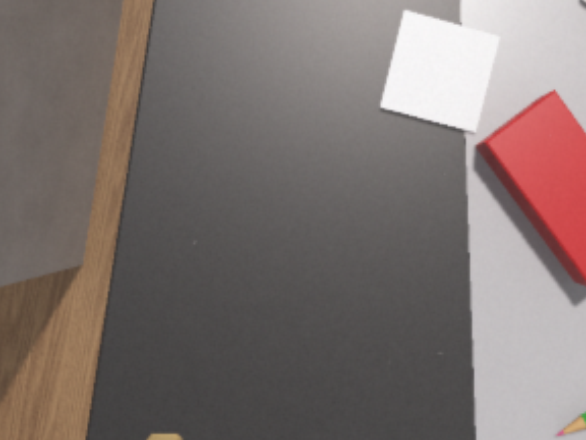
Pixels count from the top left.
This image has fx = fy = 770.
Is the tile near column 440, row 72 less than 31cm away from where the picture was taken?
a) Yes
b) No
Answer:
b
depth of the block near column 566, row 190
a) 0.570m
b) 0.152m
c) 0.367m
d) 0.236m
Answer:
c
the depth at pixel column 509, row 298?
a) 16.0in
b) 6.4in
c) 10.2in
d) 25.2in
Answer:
a
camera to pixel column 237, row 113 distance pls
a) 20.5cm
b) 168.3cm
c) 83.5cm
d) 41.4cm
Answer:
d
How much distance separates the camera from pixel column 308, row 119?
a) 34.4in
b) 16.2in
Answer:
b
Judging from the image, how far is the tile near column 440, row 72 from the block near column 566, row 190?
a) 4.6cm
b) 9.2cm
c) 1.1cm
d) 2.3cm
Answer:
b
